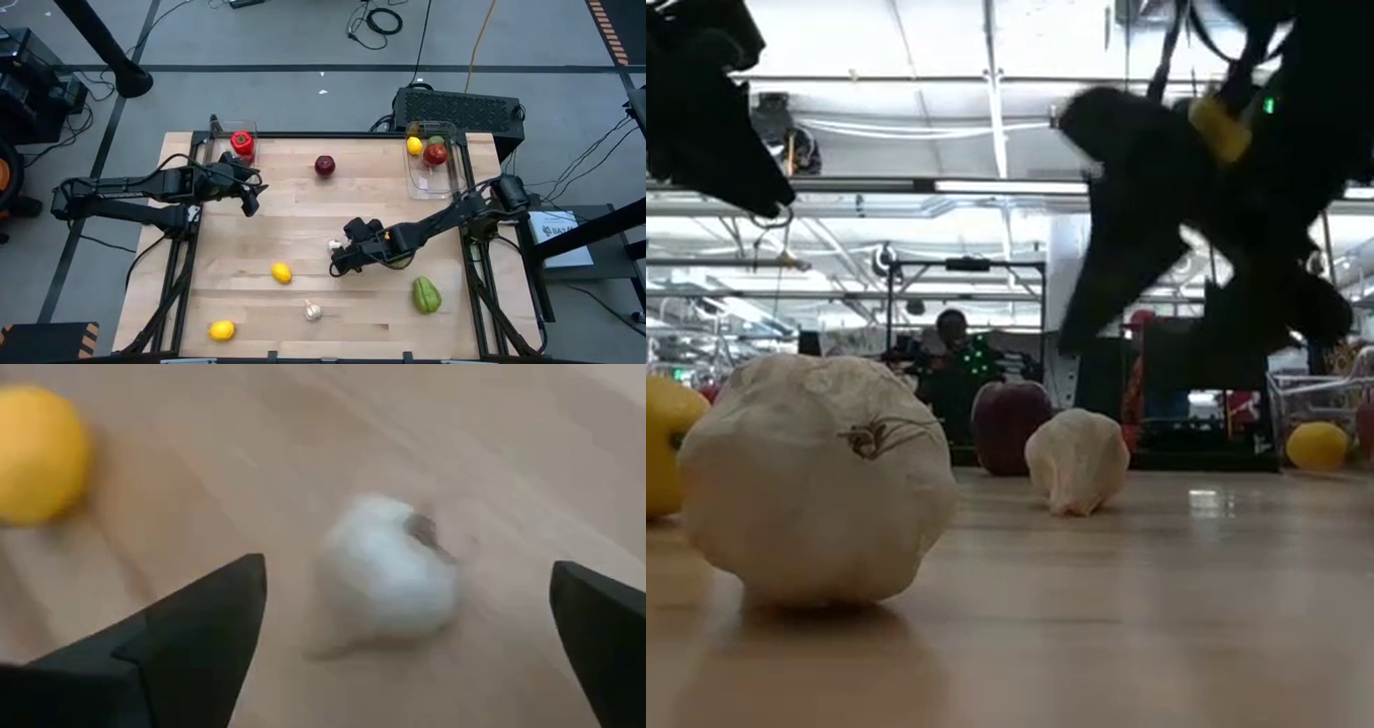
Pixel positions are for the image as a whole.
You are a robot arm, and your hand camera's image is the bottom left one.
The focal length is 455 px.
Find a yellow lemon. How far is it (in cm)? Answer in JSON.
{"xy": [16, 454], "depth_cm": 18.9}
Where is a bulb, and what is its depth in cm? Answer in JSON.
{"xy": [386, 581], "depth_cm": 13.9}
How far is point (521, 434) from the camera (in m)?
0.174
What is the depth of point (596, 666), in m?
0.089
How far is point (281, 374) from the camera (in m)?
0.215
